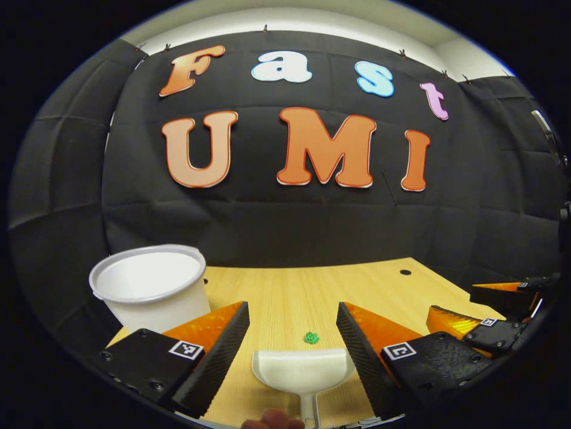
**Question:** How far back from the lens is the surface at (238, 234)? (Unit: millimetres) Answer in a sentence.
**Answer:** The picture puts the surface at (238, 234) at a depth of 726 mm.

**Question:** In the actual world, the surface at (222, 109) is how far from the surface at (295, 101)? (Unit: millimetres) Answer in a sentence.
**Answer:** The real-world distance between the surface at (222, 109) and the surface at (295, 101) is approximately 286 mm.

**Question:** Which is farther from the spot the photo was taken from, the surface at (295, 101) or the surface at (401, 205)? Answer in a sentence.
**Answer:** As for the surface at (295, 101) and the surface at (401, 205), the farther away is the surface at (401, 205).

